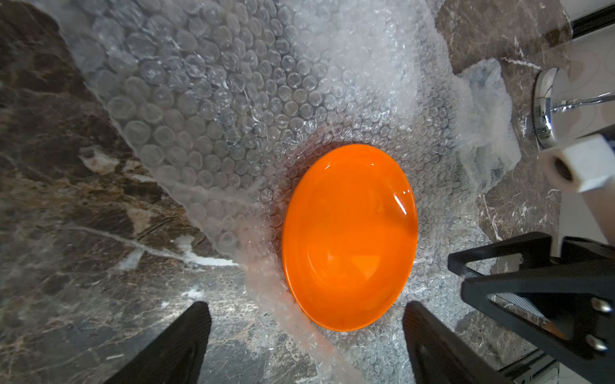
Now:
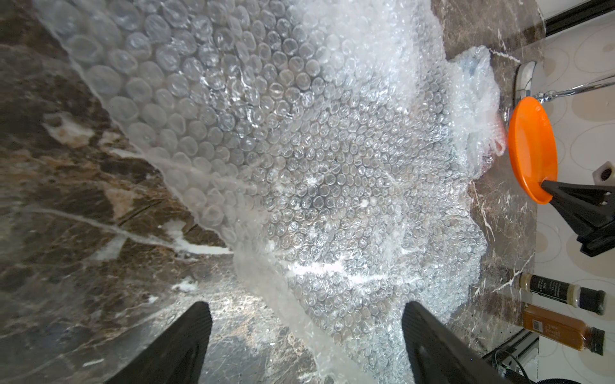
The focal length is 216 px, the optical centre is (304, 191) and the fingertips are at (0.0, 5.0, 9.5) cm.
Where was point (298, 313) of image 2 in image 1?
[299, 321]
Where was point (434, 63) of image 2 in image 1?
[438, 79]
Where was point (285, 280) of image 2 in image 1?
[286, 290]
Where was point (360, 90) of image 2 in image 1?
[361, 113]
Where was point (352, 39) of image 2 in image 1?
[352, 69]
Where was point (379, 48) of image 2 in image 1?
[380, 74]
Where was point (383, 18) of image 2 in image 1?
[384, 45]
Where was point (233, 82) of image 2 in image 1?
[244, 118]
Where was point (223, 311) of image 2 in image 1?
[226, 317]
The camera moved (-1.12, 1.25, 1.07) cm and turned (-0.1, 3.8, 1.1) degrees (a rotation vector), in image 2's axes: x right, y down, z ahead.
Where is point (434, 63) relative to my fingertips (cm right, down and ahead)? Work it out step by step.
Match in image 1: (438, 79)
Lens distortion: small
Corrected for the turn = (438, 79) rotated by (0.1, -3.8, -1.1) degrees = (417, 80)
Parallax in x = 417 - 434 = -17 px
Pixels from centre = 417 - 304 = 113 px
Depth = (focal length * move right - pixels from centre * move ahead) / parallax = (216 * (-1.12) - 113 * 1.07) / (-17) = (-241.92 - 120.91) / (-17) = -362.83 / (-17) = 21.3 cm
Right of the camera: about 12.8 cm
Down from the camera: about -11.9 cm
From the fingertips = (right, down, depth) - fingertips = (12.8, -11.9, 21.3) - (0.0, 5.0, 9.5) = (12.8, -16.9, 11.8) cm
Is that point where the fingertips would close? no
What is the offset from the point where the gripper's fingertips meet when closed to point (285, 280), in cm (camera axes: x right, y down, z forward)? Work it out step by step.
Match in image 1: (286, 290)
Lens distortion: small, but non-square pixels can throw off triangulation
Depth: about 16.2 cm
Right of the camera: about -1.5 cm
Down from the camera: about 6.3 cm
From the fingertips = (right, down, depth) - fingertips = (-1.5, 6.3, 16.2) - (0.0, 5.0, 9.5) = (-1.5, 1.3, 6.7) cm
Is that point where the fingertips would close? no
